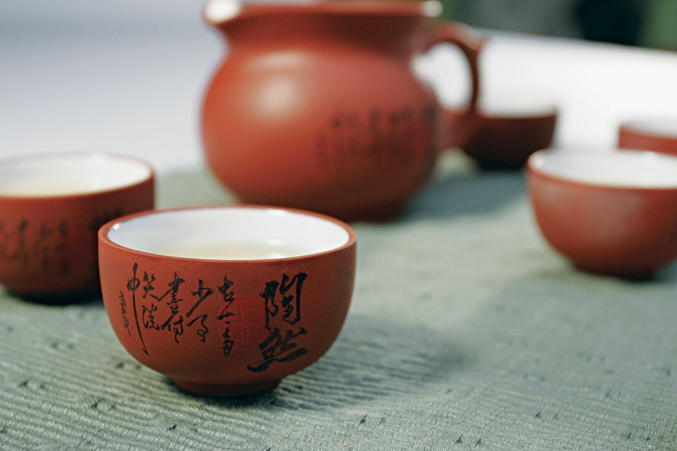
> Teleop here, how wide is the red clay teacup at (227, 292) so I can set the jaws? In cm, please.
6.0 cm
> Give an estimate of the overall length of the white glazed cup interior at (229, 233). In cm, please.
6.5 cm
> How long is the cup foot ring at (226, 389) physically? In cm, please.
2.6 cm
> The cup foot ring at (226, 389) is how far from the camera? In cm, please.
28.5 cm
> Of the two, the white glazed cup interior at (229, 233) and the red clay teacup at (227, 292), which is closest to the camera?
The red clay teacup
